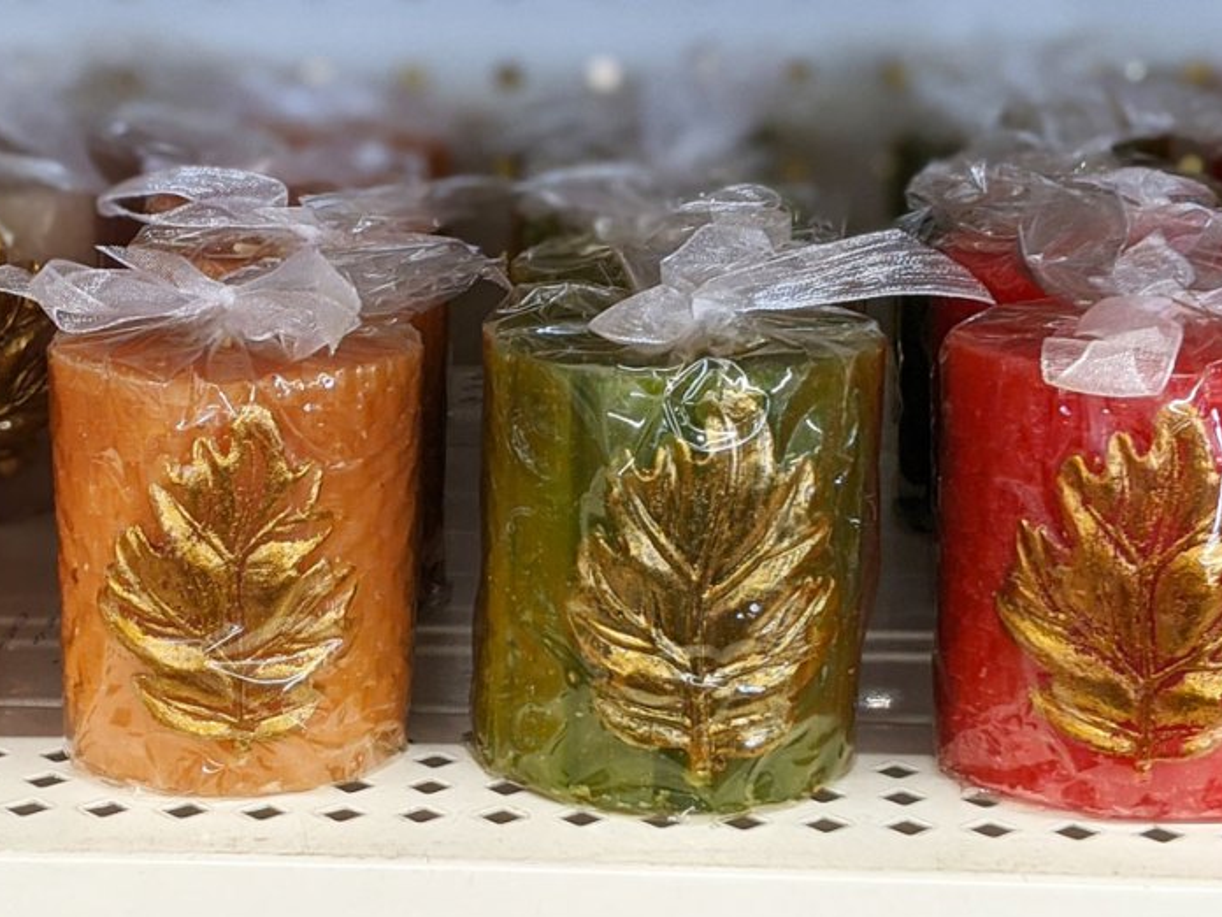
**Quick one: depth of the white organza ribbon at (773, 281)?**
I'd estimate 633 millimetres.

**The gold leaf design at (704, 594) length?**
Looks like 74 millimetres.

**Looking at this picture, how long is the white organza ribbon at (773, 281)?**
75 millimetres end to end.

